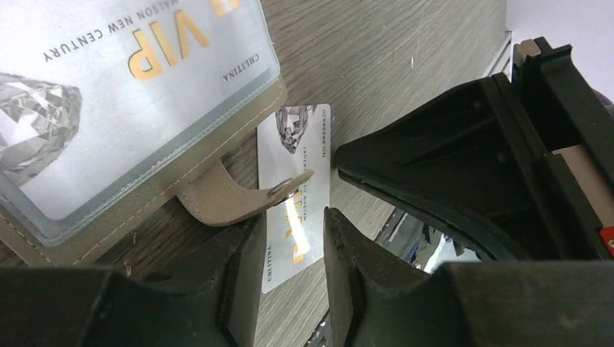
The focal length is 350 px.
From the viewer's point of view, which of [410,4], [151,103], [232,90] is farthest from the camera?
[410,4]

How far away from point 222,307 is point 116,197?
1.83 inches

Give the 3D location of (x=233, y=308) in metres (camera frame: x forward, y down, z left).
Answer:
(0.082, 0.032, 0.017)

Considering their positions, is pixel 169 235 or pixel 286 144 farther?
pixel 286 144

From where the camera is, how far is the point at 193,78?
0.104 meters

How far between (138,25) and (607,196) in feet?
0.461

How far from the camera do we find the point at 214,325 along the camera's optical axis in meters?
0.065

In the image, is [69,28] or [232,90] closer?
[69,28]

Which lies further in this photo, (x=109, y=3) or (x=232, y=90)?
(x=232, y=90)

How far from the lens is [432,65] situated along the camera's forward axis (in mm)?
294

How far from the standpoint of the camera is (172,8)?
9.5 centimetres

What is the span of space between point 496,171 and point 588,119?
0.036 m

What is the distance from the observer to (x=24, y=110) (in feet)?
0.236

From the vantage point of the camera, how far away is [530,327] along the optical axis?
3.1 cm

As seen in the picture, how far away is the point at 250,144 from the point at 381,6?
5.21 inches

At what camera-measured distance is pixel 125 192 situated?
9.6cm

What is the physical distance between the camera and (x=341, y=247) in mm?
94

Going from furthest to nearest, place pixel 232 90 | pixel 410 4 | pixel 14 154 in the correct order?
pixel 410 4 → pixel 232 90 → pixel 14 154

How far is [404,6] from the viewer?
23.6 cm

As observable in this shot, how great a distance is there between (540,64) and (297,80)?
3.75 inches

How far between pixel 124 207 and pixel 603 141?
5.77 inches

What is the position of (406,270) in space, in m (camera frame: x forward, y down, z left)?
(0.077, 0.021, -0.022)

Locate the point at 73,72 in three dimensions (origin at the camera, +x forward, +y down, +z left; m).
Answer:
(0.078, -0.023, 0.054)
